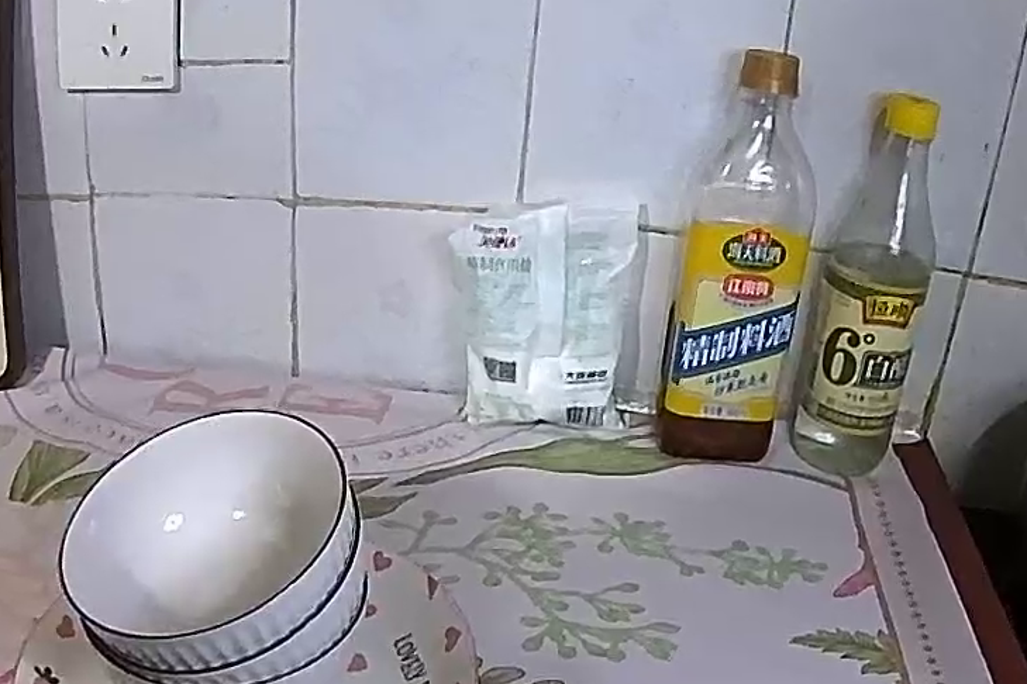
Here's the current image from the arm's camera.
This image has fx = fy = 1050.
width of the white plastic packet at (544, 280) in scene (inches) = 4.1
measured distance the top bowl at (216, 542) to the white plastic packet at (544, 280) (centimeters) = 30.7
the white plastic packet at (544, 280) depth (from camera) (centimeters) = 64.6
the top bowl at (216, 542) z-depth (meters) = 0.408
